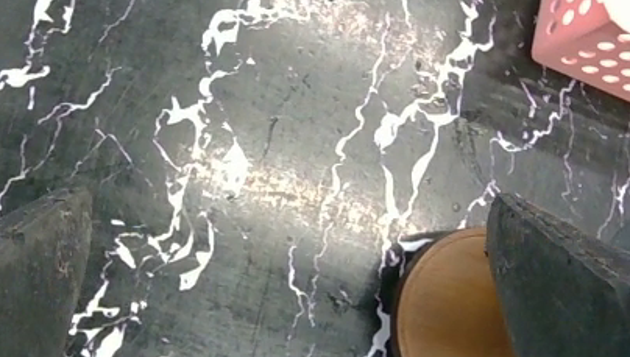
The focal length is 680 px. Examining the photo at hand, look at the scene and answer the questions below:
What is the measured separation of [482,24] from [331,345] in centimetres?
20.9

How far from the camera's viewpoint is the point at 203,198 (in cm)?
34.3

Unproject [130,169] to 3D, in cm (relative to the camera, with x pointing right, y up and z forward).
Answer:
(-9.2, 0.5, 33.4)

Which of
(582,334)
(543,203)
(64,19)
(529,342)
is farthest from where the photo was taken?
(543,203)

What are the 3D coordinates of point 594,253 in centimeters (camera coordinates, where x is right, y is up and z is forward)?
(4.4, -1.2, 10.8)

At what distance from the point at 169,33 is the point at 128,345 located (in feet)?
0.517

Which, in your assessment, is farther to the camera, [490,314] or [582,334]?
[490,314]

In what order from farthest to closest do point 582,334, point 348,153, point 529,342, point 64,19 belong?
1. point 348,153
2. point 64,19
3. point 529,342
4. point 582,334

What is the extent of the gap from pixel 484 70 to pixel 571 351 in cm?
31.4

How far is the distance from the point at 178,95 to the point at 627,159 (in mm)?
279

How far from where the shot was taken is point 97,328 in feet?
1.054

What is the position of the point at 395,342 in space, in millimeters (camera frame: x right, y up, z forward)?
(39, -80, 338)

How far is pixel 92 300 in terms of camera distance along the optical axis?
322mm

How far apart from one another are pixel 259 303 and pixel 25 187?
0.127 meters

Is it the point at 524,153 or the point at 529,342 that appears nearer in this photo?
the point at 529,342

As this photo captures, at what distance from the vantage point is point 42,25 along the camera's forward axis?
33.0 cm

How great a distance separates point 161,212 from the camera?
1.104 ft

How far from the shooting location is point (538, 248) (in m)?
0.121

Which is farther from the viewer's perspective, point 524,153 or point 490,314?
point 524,153

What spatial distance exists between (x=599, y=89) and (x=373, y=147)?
0.526ft

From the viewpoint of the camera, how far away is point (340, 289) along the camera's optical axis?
0.359 meters

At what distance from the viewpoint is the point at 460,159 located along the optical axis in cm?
39.0

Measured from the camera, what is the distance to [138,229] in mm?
332
